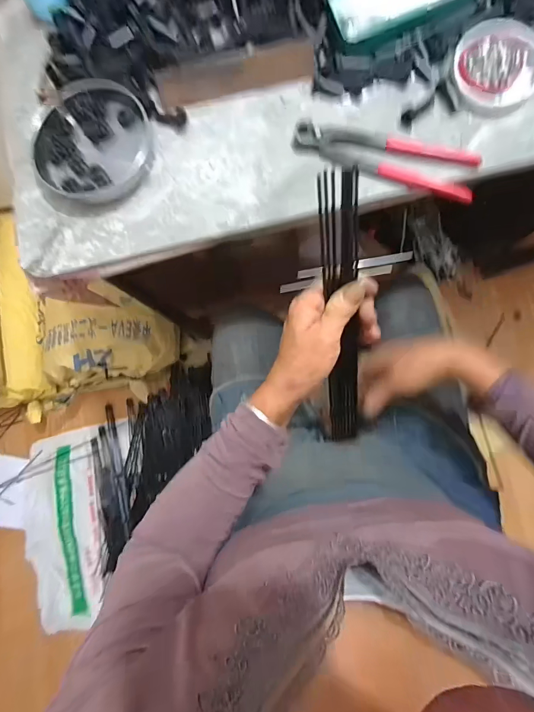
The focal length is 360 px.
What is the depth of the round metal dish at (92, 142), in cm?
41.8
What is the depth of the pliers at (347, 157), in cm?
38.6
